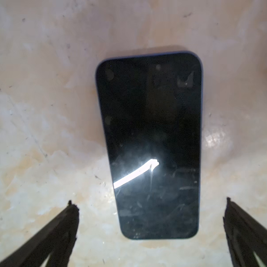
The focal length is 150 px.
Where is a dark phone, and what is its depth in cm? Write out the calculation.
Pixel: (150, 143)
Endpoints: (146, 55), (165, 239)
Apparent size = √((165 − 146)² + (239 − 55)²) = 185 px
Actual size ≈ 14.6 cm
Depth = focal length × actual size / apparent size = 150 × 14.6 / 185 = 11.8 cm
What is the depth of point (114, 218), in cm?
14.3
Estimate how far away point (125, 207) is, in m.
0.130
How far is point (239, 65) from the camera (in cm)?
10.4
